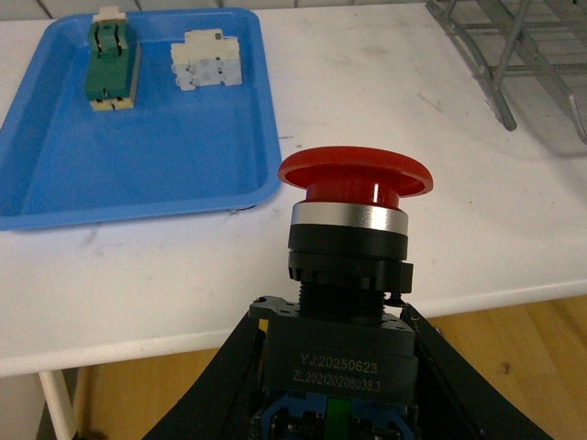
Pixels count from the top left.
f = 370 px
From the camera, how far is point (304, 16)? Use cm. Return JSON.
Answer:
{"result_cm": 53.5}
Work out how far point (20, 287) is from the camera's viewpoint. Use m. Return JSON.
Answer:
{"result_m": 0.295}
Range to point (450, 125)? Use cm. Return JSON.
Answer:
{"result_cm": 41.3}
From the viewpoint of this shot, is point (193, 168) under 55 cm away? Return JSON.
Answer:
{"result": true}
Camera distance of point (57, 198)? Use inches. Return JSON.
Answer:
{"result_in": 13.4}
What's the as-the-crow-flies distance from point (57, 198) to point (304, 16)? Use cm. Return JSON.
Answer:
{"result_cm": 41.8}
